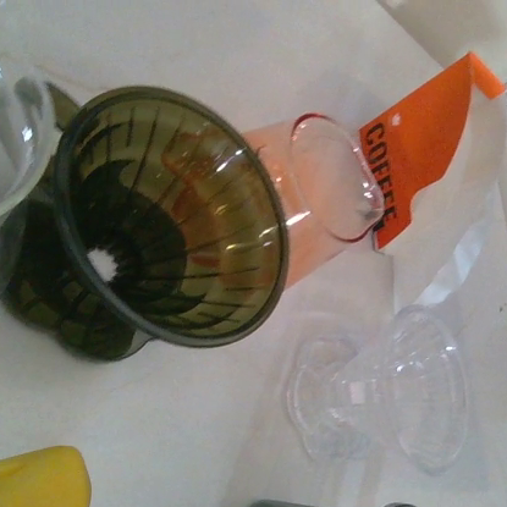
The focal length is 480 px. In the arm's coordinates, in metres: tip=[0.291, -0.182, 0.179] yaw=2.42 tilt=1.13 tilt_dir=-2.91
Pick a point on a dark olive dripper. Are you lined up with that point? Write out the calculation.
Dark olive dripper: at (161, 220)
Where the gripper would land if lowered vertically: (14, 480)
Gap right in the image ~ 0.030 m
Gap up in the image ~ 0.121 m
Image right, in the arm's axes = (cos(yaw), sin(yaw)) = (cos(2.42), sin(2.42)) = (-0.751, 0.661)
Image up, in the arm's axes = (-sin(yaw), cos(yaw)) = (-0.661, -0.751)
Move = gap right * image right + gap up * image up = 0.030 * (-0.751, 0.661) + 0.121 * (-0.661, -0.751) = (-0.103, -0.071) m
Target = tip + move = (0.291, -0.182) + (-0.103, -0.071) = (0.188, -0.253) m
Distance to move = sqrt((-0.103)**2 + (-0.071)**2) = 0.125 m
Lined up (within 0.02 m)? 0.125 >= 0.02, so no
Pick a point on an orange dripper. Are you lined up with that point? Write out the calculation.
Orange dripper: at (325, 177)
Where the gripper would land if lowered vertically: (14, 480)
Gap right in the image ~ 0.093 m
Gap up in the image ~ 0.154 m
Image right, in the arm's axes = (cos(yaw), sin(yaw)) = (cos(2.42), sin(2.42)) = (-0.751, 0.661)
Image up, in the arm's axes = (-sin(yaw), cos(yaw)) = (-0.661, -0.751)
Move = gap right * image right + gap up * image up = 0.093 * (-0.751, 0.661) + 0.154 * (-0.661, -0.751) = (-0.172, -0.054) m
Target = tip + move = (0.291, -0.182) + (-0.172, -0.054) = (0.119, -0.236) m
Distance to move = sqrt((-0.172)**2 + (-0.054)**2) = 0.180 m
Lined up (within 0.02 m)? 0.180 >= 0.02, so no
